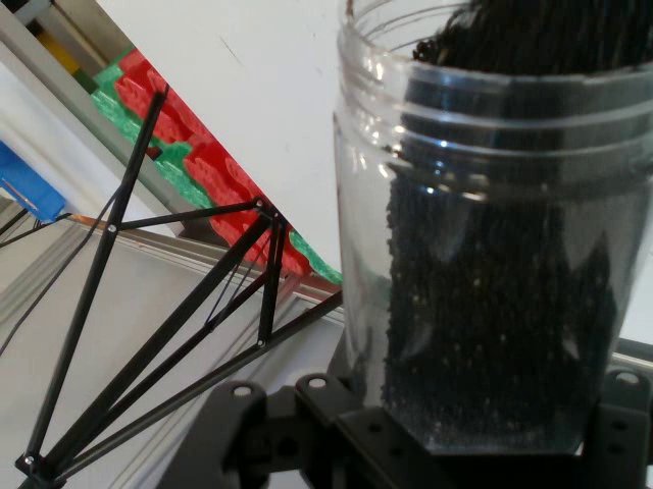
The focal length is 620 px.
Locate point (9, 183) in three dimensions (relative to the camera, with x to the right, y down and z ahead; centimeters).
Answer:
(-95.3, -18.2, 187.2)

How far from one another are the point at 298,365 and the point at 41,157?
3.196 feet

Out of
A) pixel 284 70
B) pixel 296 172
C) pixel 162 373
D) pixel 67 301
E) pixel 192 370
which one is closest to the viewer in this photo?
pixel 284 70

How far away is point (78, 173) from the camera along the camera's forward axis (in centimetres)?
141.9

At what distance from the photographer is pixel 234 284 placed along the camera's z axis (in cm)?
127.9

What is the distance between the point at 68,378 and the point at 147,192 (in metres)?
0.667

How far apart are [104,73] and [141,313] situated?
0.787m

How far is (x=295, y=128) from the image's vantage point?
1.734ft

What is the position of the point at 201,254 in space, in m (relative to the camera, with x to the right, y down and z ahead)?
(-0.319, 0.025, 1.567)

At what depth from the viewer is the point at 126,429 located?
75.1 cm

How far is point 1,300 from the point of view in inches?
87.70

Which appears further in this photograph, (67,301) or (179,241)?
(67,301)

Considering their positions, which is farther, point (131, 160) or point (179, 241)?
point (179, 241)

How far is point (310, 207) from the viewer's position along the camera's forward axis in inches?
25.70

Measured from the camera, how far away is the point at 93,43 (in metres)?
2.339

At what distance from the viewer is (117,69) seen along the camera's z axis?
100.6 cm

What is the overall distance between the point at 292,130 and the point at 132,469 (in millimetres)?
722

